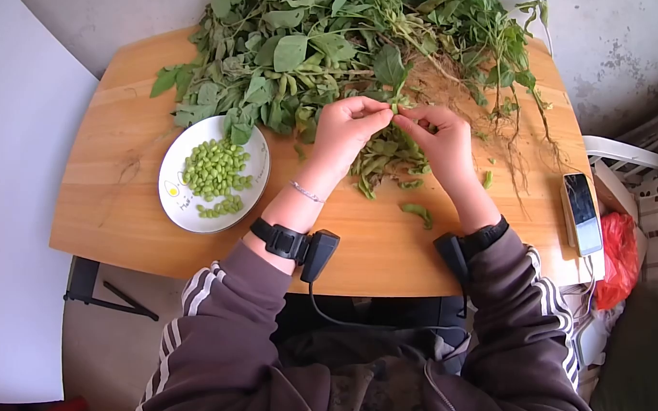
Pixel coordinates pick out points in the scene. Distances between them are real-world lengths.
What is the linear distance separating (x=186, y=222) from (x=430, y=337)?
1.585 feet

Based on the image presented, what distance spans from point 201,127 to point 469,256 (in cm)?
47.9

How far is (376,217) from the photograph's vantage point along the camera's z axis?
43.3cm

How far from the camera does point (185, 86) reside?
52.8cm

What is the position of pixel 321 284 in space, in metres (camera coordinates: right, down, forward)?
(-0.011, 0.113, 0.417)

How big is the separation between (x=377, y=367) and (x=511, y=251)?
8.80 inches

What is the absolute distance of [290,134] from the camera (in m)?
0.476

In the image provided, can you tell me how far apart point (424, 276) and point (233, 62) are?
47.1 cm

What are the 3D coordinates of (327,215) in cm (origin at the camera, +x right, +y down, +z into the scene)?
(-0.2, 1.4, 44.9)

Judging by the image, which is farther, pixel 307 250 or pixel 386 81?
pixel 386 81

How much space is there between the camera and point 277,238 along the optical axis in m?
0.350

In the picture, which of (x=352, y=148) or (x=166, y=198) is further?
(x=166, y=198)

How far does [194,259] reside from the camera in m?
0.434

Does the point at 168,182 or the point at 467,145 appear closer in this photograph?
the point at 467,145

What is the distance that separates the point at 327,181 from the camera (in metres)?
0.363

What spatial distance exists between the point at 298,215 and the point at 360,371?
0.204 m

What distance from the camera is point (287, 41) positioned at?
1.337 ft

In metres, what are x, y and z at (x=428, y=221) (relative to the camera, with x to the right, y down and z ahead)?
(0.147, 0.025, 0.419)

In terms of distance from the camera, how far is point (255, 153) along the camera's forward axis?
45.7 centimetres

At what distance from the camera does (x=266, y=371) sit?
0.284 metres

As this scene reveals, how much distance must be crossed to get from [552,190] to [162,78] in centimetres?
82.1
